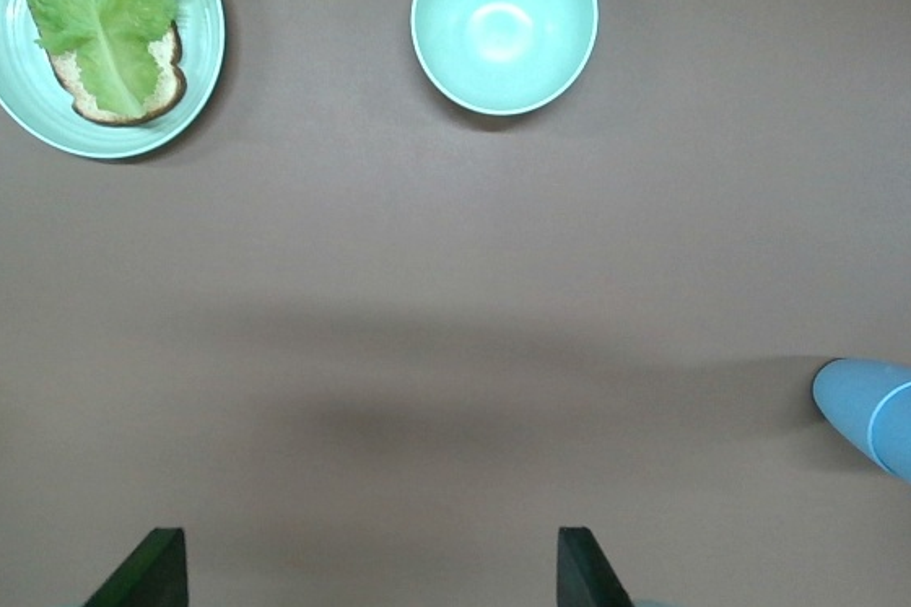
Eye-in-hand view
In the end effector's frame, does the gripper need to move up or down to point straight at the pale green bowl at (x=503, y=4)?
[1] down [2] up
2
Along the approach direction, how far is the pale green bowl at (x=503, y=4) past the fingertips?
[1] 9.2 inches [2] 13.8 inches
2
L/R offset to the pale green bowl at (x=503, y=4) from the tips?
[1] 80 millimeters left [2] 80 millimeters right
2
